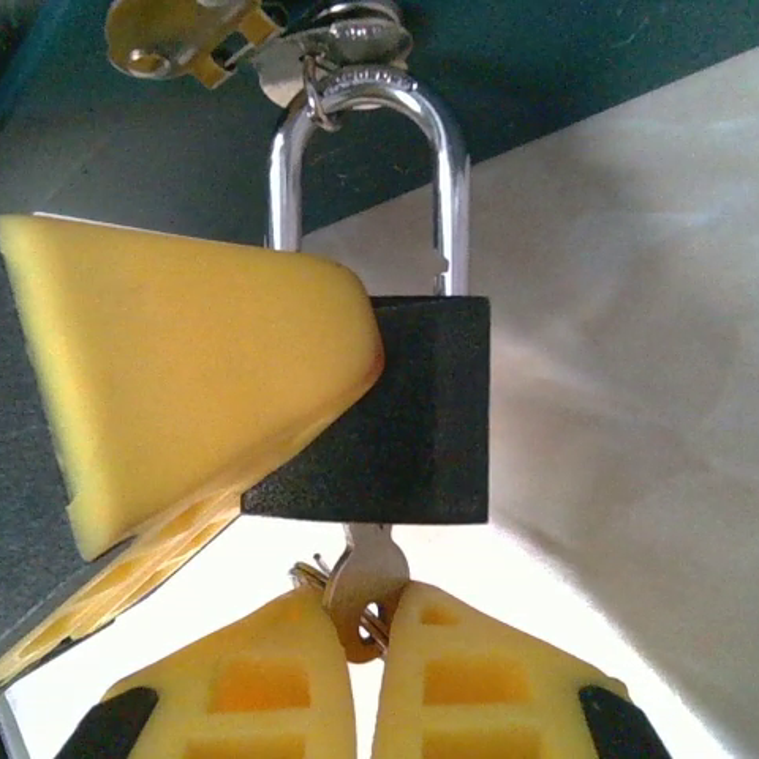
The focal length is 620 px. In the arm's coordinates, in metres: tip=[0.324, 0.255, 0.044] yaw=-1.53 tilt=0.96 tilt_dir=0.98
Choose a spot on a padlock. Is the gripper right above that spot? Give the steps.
Padlock: pixel (400, 415)
Going straight down, the gripper lands at: (357, 621)
Offset right in the picture ≈ 0.019 m
Offset up in the picture ≈ 0.031 m
Picture right, in the arm's axes = (cos(yaw), sin(yaw)) = (cos(-1.53), sin(-1.53)) = (0.041, -0.999)
Picture up, in the arm's axes = (-sin(yaw), cos(yaw)) = (0.999, 0.041)
Move = offset right · picture right + offset up · picture up = 0.019 · (0.041, -0.999) + 0.031 · (0.999, 0.041) = (0.032, -0.018) m
Target = tip + move = (0.324, 0.255) + (0.032, -0.018) = (0.356, 0.237) m
Distance to move = √(0.032² + (-0.018)²) = 0.037 m
Lined up (within 0.02 m)? 0.037 ≥ 0.02, so no
